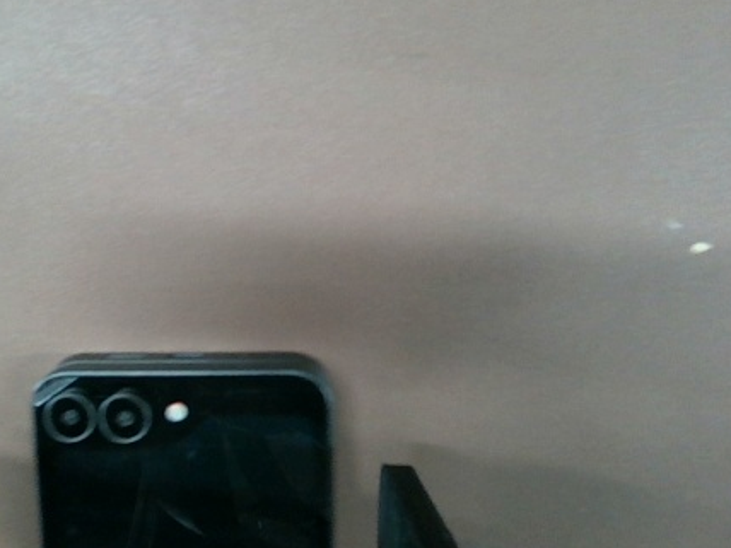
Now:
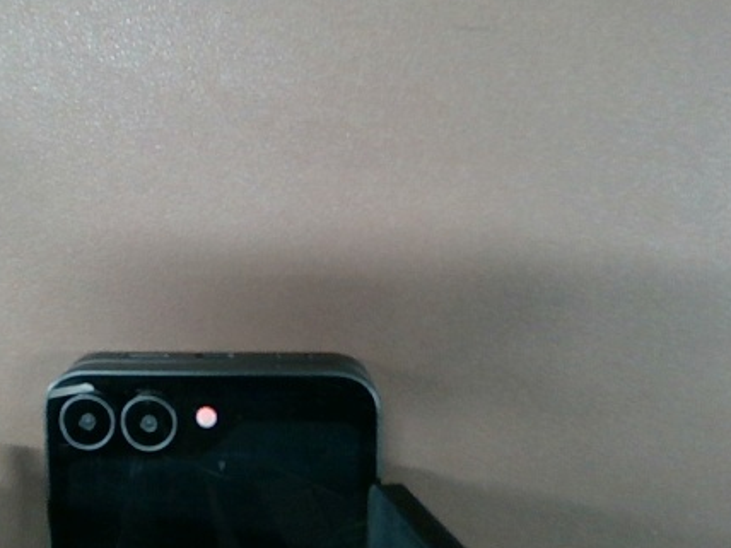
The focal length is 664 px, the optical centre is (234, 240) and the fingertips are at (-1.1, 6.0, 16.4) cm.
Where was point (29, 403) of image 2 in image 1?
[21, 397]
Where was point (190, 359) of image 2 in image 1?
[162, 359]
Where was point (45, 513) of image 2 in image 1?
[37, 497]
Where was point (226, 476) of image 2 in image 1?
[195, 464]
